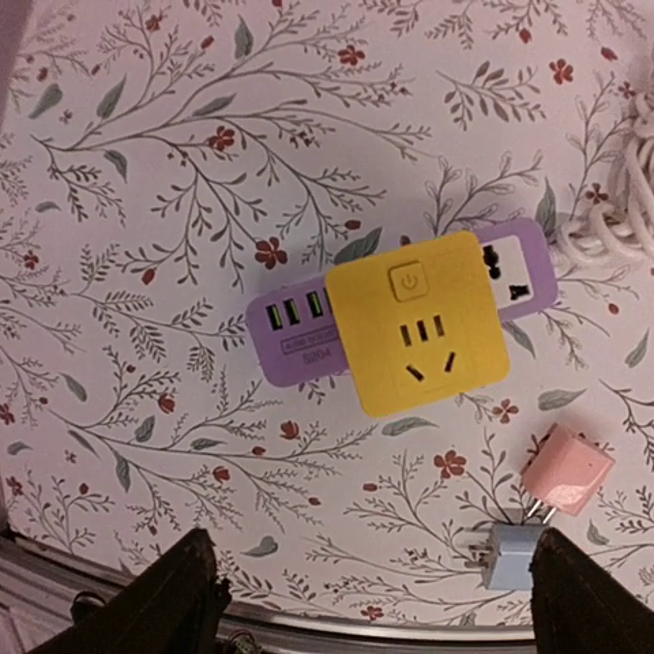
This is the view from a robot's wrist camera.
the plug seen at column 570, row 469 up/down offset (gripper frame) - down: 9 cm
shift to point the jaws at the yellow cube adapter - right: 1 cm, up: 2 cm
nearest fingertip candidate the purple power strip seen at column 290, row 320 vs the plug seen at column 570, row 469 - the purple power strip
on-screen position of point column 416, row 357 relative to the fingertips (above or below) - above
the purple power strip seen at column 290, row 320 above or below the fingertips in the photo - above
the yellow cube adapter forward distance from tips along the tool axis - 9 cm
